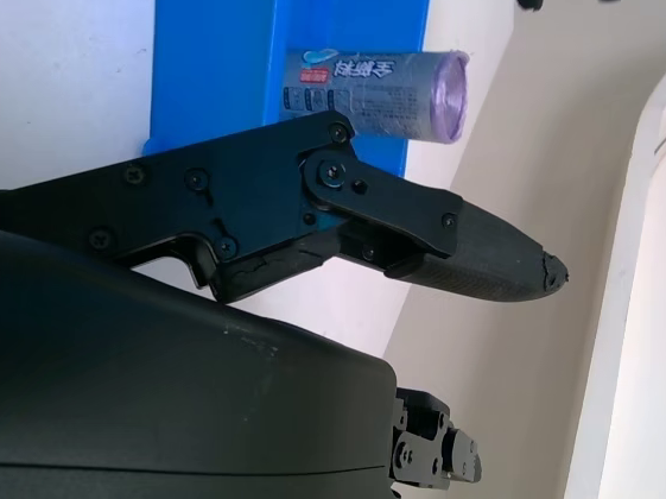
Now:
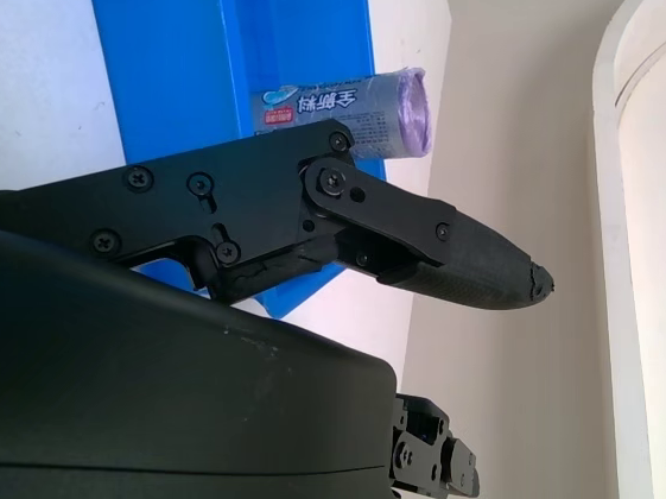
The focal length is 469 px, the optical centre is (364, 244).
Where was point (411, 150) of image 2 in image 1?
moved
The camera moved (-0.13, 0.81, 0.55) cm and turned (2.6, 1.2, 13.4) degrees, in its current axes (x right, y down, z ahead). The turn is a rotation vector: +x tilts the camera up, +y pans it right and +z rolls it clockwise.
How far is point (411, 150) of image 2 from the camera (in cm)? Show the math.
Match in image 1: it moved, so can't triangulate
Depth ≈ 17.1 cm
